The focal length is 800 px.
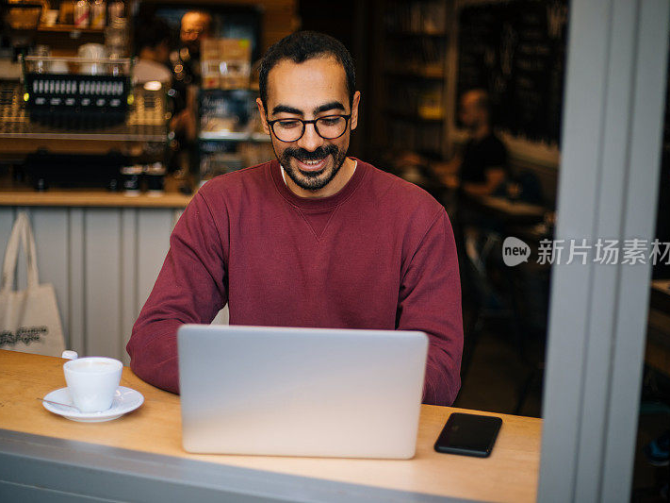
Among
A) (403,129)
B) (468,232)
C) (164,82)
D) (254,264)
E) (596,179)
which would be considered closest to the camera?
(596,179)

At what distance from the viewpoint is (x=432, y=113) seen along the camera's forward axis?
8508 mm

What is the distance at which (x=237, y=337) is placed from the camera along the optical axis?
121 centimetres

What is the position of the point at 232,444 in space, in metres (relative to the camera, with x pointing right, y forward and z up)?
(-0.17, 1.29, -0.31)

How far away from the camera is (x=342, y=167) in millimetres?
1967

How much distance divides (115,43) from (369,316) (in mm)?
2889

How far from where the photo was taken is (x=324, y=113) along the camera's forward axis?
1.77m

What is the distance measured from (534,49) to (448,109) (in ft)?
7.09

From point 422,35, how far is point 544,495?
798cm

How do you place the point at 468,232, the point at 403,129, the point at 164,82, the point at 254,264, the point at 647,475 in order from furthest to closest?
1. the point at 403,129
2. the point at 468,232
3. the point at 164,82
4. the point at 647,475
5. the point at 254,264

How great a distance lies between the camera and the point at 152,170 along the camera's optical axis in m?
3.73

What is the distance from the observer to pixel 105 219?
3716mm

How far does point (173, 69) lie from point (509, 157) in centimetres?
285

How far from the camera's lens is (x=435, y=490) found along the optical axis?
1231 mm

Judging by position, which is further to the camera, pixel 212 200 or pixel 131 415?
pixel 212 200

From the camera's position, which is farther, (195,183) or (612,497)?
(195,183)

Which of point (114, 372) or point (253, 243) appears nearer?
point (114, 372)

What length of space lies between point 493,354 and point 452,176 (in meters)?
2.33

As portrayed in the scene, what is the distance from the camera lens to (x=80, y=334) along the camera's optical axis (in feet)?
12.3

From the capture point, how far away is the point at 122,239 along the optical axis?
3736mm

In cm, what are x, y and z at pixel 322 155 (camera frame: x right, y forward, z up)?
(-3, 179, 21)

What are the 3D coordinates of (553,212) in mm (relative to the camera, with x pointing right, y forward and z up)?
(1455, 5356, 257)

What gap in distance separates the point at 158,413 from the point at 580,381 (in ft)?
2.65
